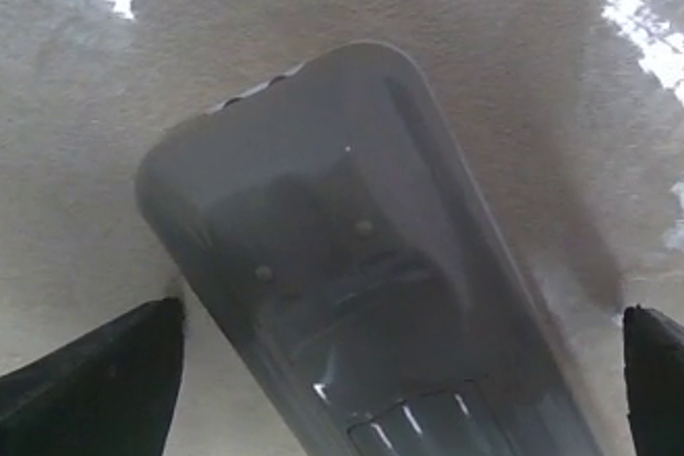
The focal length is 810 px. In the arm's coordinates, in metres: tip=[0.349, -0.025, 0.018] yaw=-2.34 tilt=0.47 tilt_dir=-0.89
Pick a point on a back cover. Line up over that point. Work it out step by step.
Back cover: pixel (392, 413)
Going straight down, the gripper lands at: (399, 324)
Error right in the picture: about -0.002 m
Error up in the picture: about -0.006 m
Picture right, in the arm's axes = (cos(yaw), sin(yaw)) = (cos(-2.34), sin(-2.34)) = (-0.696, -0.718)
Picture up, in the arm's axes = (-sin(yaw), cos(yaw)) = (0.718, -0.696)
Move = error right * picture right + error up * picture up = -0.002 * (-0.696, -0.718) + (-0.006) * (0.718, -0.696) = (-0.003, 0.006) m
New position = tip + move = (0.349, -0.025) + (-0.003, 0.006) = (0.346, -0.019) m
Length of the move = sqrt((-0.003)^2 + 0.006^2) = 0.007 m
Already lined up (within 0.02 m)? 0.007 < 0.02, so yes
